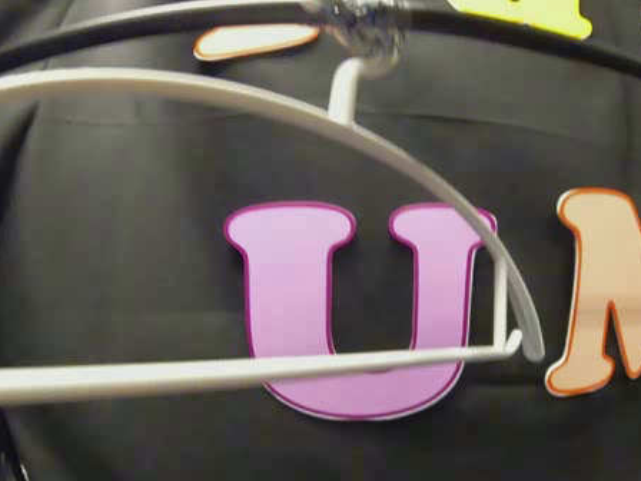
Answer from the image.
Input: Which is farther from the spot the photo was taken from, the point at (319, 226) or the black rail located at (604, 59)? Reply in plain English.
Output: The point at (319, 226) is farther.
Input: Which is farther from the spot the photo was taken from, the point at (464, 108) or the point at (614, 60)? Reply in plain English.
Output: The point at (464, 108) is farther.
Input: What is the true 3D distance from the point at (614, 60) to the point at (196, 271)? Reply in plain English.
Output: Around 18.4 inches.
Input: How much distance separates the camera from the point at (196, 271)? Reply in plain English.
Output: Around 20.7 inches.
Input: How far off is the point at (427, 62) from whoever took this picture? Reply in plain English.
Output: It's about 21.0 inches away.
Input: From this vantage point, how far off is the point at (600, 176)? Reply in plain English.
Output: 19.9 inches, roughly.
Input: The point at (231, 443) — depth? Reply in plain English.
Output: That's 18.8 inches.
